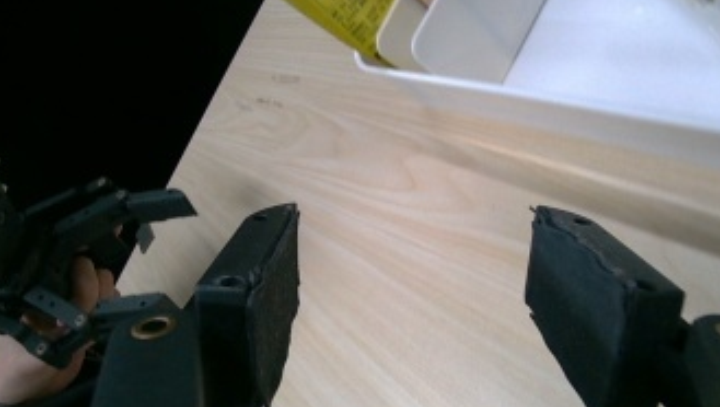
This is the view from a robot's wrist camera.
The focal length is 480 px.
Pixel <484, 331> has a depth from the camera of 0.20 m.
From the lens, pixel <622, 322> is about 0.07 m away.
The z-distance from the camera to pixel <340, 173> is 0.31 m.
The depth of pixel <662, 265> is 0.16 m.
